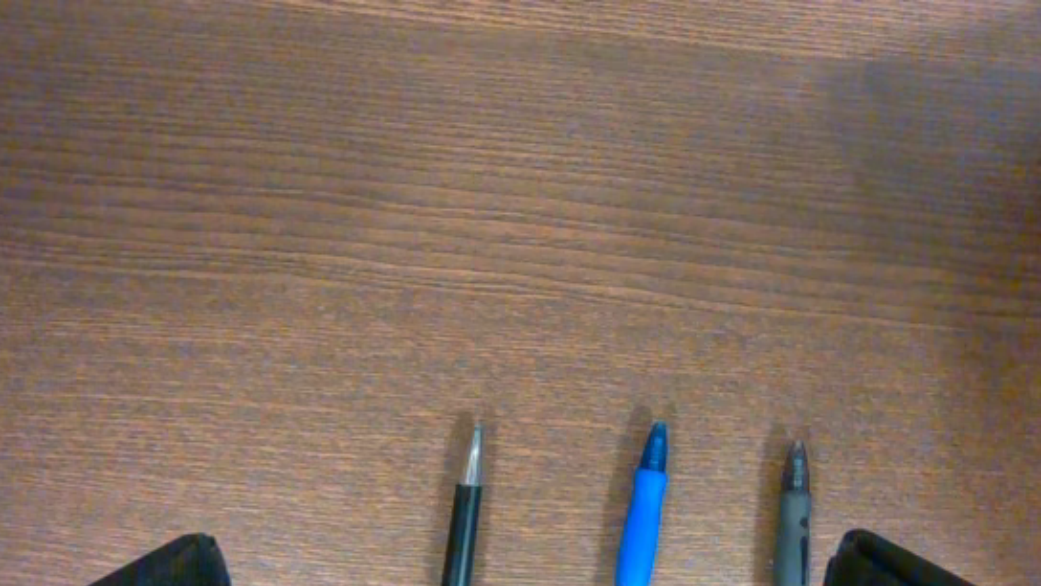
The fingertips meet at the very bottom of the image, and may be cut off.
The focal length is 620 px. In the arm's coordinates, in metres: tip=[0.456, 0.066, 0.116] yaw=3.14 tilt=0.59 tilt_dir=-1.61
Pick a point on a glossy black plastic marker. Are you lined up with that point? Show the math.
Glossy black plastic marker: at (462, 542)
Spot straight below the gripper: (525, 490)
Error right in the picture ≈ -0.021 m
Error up in the picture ≈ -0.017 m
Picture right, in the arm's axes = (cos(yaw), sin(yaw)) = (cos(3.14), sin(3.14)) = (-1.000, 0.002)
Picture up, in the arm's axes = (-sin(yaw), cos(yaw)) = (-0.002, -1.000)
Move = error right · picture right + error up · picture up = -0.021 · (-1.000, 0.002) + (-0.017) · (-0.002, -1.000) = (0.021, 0.017) m
Goal = tip + move = (0.456, 0.066) + (0.021, 0.017) = (0.477, 0.083) m
Length of the move = √(0.021² + 0.017²) = 0.027 m
Lined up (within 0.02 m)? 0.027 ≥ 0.02, so no
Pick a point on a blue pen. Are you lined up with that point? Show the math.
Blue pen: at (640, 539)
Spot straight below the gripper: (525, 490)
Error right in the picture ≈ 0.038 m
Error up in the picture ≈ -0.015 m
Picture right, in the arm's axes = (cos(yaw), sin(yaw)) = (cos(3.14), sin(3.14)) = (-1.000, 0.002)
Picture up, in the arm's axes = (-sin(yaw), cos(yaw)) = (-0.002, -1.000)
Move = error right · picture right + error up · picture up = 0.038 · (-1.000, 0.002) + (-0.015) · (-0.002, -1.000) = (-0.038, 0.015) m
Goal = tip + move = (0.456, 0.066) + (-0.038, 0.015) = (0.418, 0.081) m
Length of the move = √((-0.038)² + 0.015²) = 0.041 m
Lined up (within 0.02 m)? 0.041 ≥ 0.02, so no
